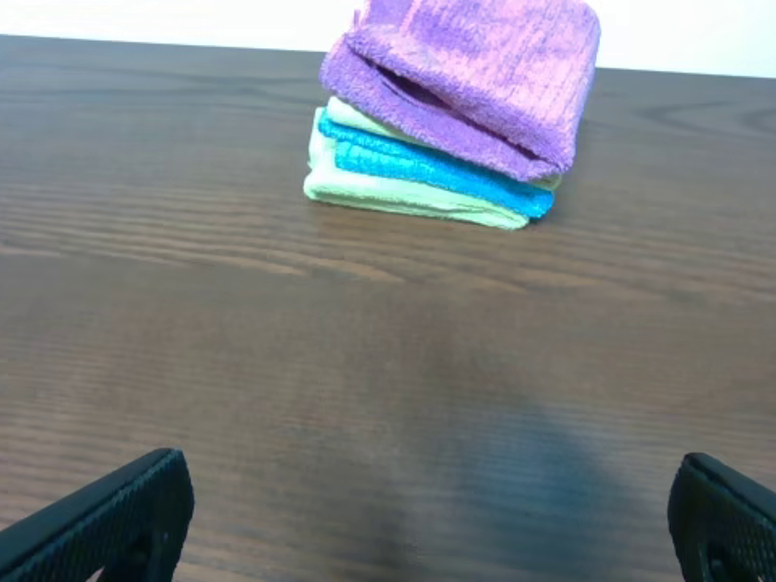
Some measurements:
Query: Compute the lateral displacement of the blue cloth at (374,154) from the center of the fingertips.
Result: Left by 3.3 centimetres.
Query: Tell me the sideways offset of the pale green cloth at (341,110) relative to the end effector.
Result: Left by 5.2 centimetres.
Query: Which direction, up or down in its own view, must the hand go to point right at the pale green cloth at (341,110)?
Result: Up.
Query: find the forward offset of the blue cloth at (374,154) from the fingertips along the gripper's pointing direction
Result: 27.0 centimetres.
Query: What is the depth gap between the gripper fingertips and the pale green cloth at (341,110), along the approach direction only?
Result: 26.8 centimetres.
